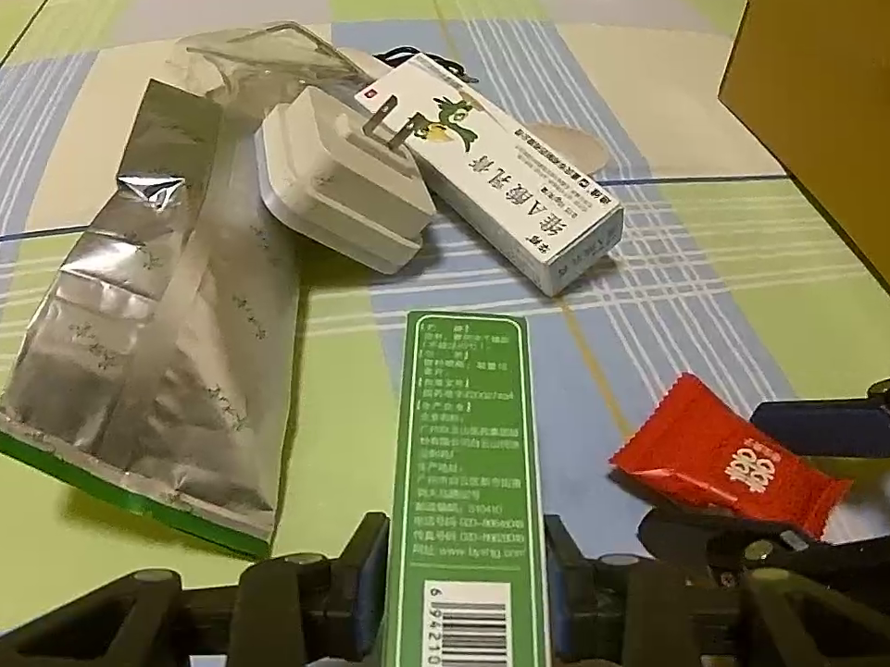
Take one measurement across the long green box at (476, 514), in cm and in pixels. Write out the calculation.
True size ≈ 2.8 cm
Endpoints: (393, 514), (539, 514)
Size in the image = 539 - 393 = 146 px
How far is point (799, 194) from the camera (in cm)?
33.2
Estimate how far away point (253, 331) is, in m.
0.196
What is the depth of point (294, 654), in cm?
7.5
